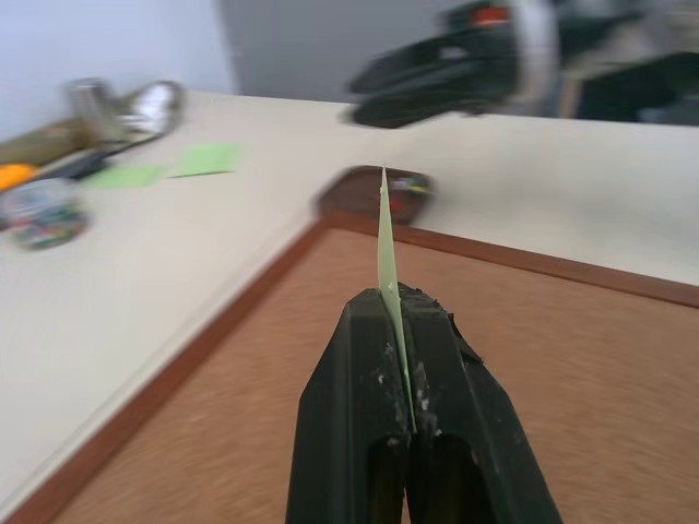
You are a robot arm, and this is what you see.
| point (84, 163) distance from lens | 20in |
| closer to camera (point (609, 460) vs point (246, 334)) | Point (609, 460) |
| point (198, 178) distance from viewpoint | 18in |
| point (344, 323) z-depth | 3in |
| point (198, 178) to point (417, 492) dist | 18in |
